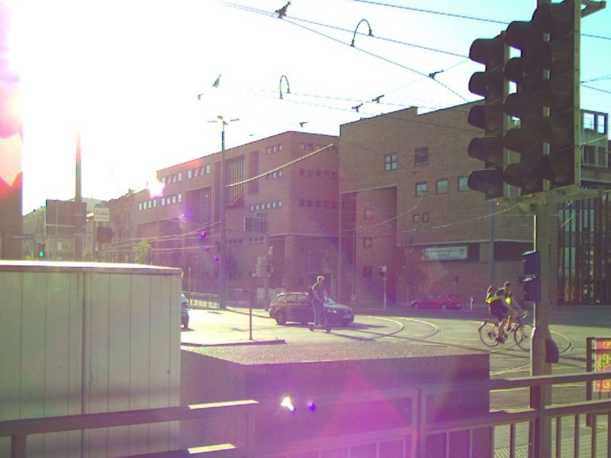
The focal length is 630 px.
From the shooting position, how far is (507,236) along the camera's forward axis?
66.8 metres

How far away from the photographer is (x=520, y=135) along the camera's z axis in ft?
16.9

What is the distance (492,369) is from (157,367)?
6378 mm

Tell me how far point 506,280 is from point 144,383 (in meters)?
59.6

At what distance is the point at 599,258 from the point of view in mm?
69072

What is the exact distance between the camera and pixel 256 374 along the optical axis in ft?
35.2

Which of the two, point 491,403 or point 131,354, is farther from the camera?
point 131,354

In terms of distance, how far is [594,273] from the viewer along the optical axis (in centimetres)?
6867

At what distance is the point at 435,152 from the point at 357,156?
34.8 ft

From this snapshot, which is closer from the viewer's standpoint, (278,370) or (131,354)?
(278,370)

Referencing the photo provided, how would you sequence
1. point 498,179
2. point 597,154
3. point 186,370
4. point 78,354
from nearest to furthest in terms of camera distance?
point 498,179
point 186,370
point 78,354
point 597,154

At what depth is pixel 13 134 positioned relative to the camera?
2653cm

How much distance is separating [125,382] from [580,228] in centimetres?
6710

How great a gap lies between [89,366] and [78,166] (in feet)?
74.6

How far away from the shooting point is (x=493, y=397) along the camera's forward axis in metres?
9.14

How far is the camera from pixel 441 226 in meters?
68.8

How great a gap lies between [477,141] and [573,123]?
75 centimetres

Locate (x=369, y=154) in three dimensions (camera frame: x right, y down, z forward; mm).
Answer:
(7210, -8303, 76008)

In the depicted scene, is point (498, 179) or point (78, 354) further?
point (78, 354)

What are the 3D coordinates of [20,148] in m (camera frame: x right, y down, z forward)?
(-12.54, -3.45, 26.72)

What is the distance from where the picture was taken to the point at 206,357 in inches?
502

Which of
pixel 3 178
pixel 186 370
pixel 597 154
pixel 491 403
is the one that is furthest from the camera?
pixel 597 154

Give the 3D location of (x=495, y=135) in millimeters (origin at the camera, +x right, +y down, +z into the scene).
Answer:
(1542, -725, 5483)
